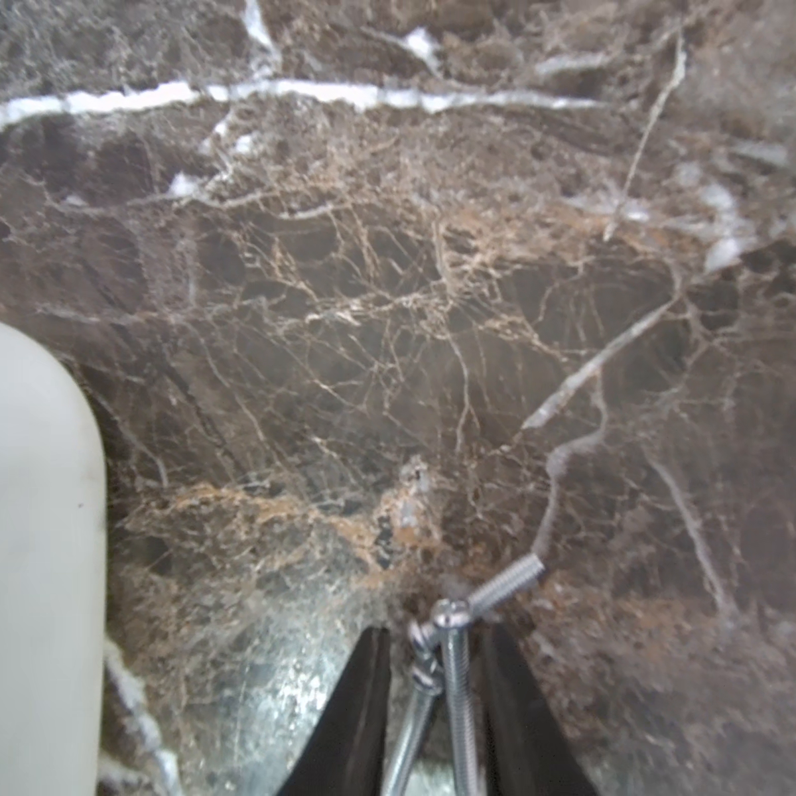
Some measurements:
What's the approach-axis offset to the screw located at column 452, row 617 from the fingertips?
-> 0.3 inches.
